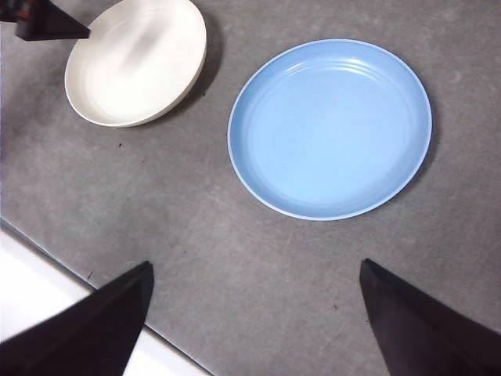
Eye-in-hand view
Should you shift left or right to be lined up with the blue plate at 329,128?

right

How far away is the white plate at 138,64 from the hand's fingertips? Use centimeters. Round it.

43 cm

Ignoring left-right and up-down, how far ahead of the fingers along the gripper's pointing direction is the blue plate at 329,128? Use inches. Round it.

10 in

